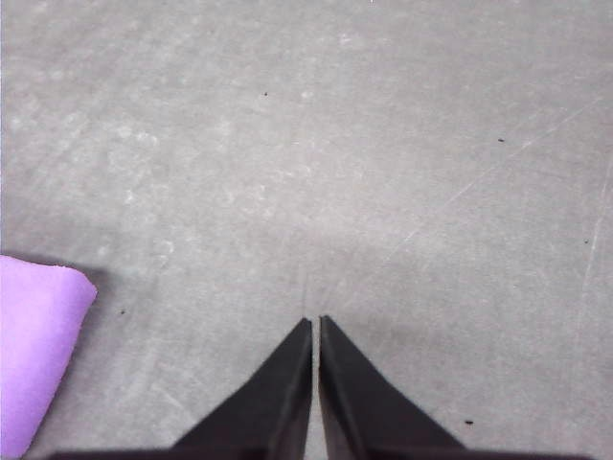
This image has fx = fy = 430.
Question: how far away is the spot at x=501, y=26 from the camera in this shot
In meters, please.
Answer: approx. 0.477 m

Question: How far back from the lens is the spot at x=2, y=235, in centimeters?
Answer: approx. 34.8 cm

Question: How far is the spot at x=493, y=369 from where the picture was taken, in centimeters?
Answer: approx. 29.6 cm

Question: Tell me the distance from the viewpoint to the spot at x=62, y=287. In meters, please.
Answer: approx. 0.294 m

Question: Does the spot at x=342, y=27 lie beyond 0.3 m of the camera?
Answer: yes

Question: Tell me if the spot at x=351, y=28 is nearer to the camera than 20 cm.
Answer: no

